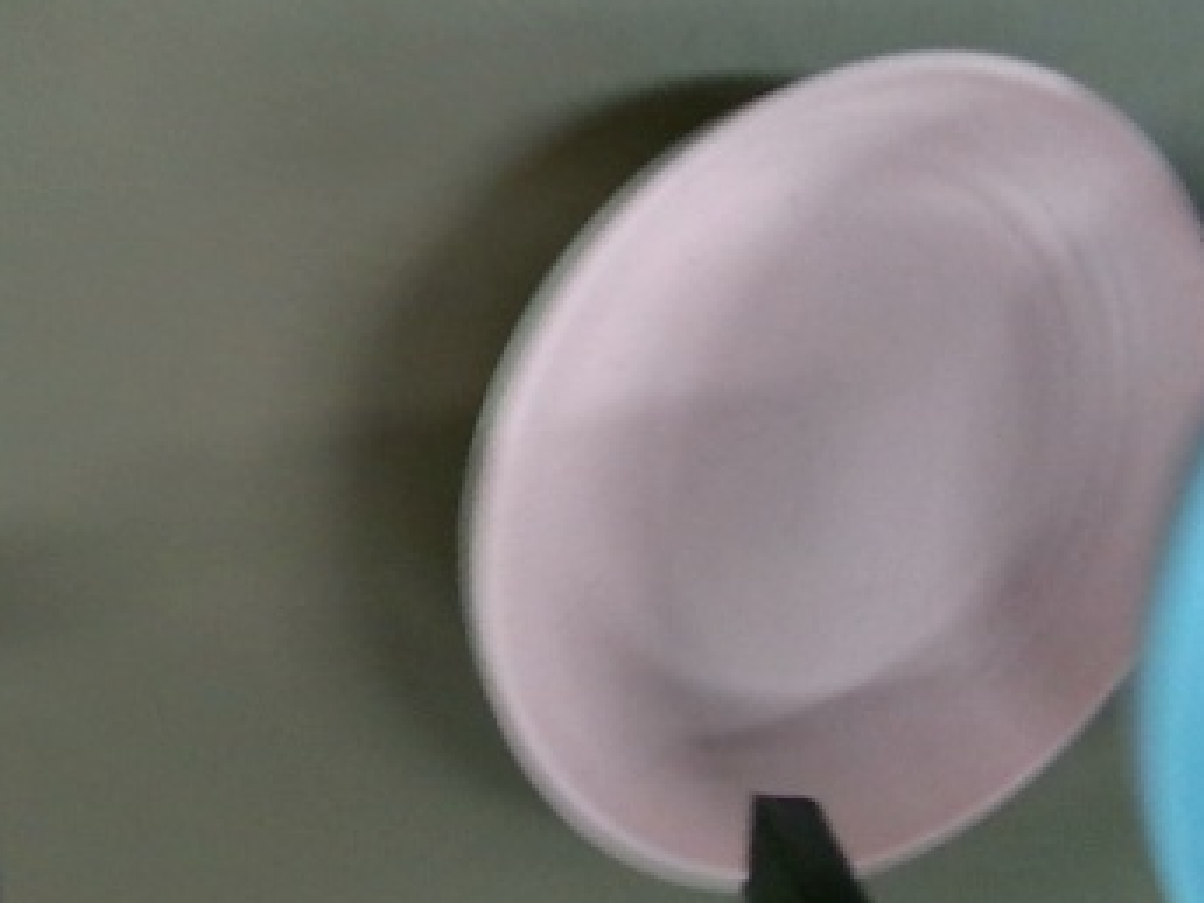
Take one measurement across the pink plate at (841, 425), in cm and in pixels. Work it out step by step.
Physical size ~ 20.1 cm
Edge pixels: (699, 883), (962, 52)
Apparent size = sqrt((962 - 699)**2 + (883 - 52)**2) = 872 px
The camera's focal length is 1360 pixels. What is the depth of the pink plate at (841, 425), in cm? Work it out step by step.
Distance from the camera = focal length * physical size / apparent size = 1360 * 20.1 / 872 = 31.3 cm
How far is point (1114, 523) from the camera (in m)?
0.35
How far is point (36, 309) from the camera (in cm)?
28.0
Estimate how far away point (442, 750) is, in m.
0.33
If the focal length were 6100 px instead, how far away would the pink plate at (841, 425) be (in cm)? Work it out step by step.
Distance from the camera = focal length * physical size / apparent size = 6100 * 20.1 / 872 = 140.6 cm
